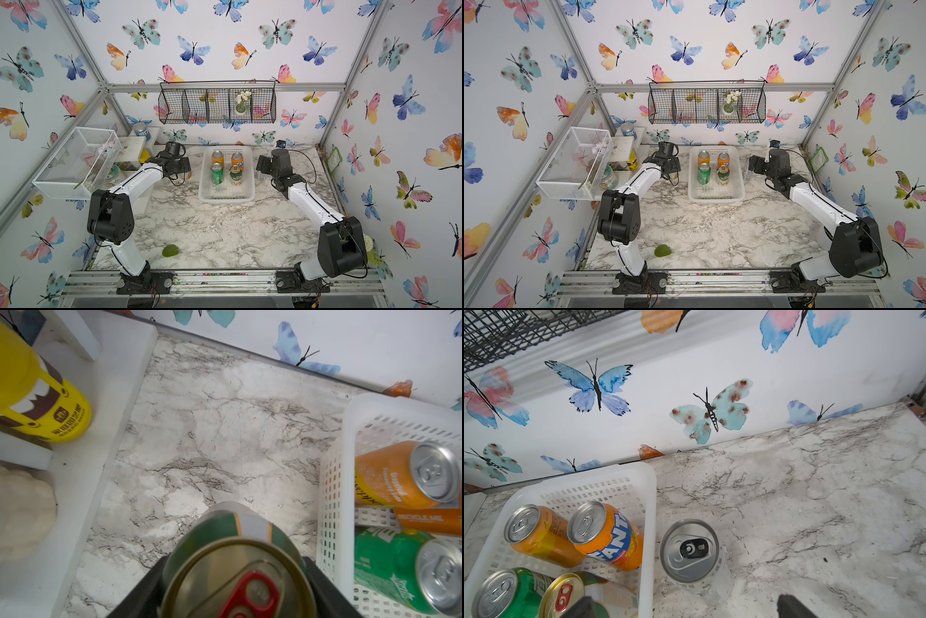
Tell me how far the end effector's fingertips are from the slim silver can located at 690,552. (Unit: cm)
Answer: Roughly 8.1 centimeters.
